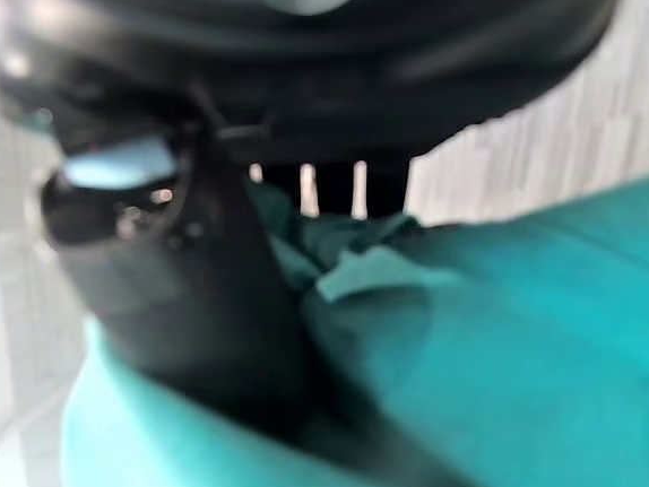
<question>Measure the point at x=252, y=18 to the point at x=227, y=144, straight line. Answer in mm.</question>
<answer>approximately 24 mm</answer>
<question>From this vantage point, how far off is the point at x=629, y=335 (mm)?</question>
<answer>approximately 65 mm</answer>
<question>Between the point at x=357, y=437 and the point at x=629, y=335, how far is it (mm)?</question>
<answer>approximately 55 mm</answer>
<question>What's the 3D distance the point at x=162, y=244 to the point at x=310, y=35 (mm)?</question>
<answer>approximately 39 mm</answer>
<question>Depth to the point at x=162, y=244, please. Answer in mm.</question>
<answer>approximately 55 mm</answer>
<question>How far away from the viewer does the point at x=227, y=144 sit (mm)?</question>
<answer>approximately 68 mm</answer>
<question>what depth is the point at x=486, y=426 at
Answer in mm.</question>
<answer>approximately 60 mm</answer>
